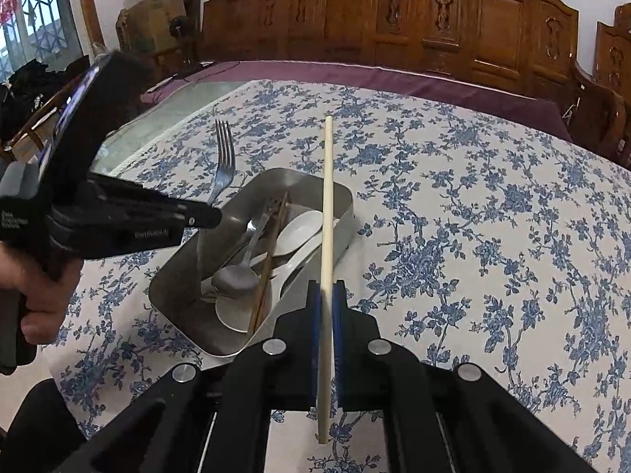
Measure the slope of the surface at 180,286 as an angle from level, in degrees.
82°
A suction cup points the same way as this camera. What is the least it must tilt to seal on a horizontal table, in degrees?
42°
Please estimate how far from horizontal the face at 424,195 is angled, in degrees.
0°
